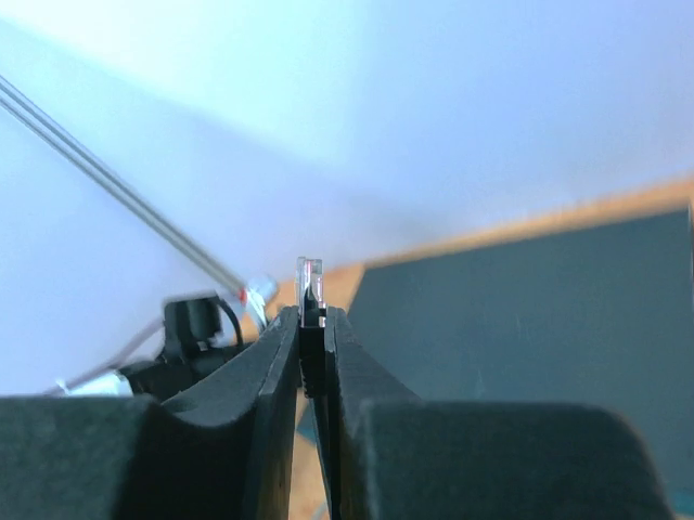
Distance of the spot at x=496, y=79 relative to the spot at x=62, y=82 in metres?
0.688 m

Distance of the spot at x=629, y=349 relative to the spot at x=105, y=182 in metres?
0.908 m

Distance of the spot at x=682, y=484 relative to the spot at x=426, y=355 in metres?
0.266 m

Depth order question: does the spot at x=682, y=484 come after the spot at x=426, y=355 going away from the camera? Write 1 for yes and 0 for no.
0

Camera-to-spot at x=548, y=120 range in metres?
0.554 m

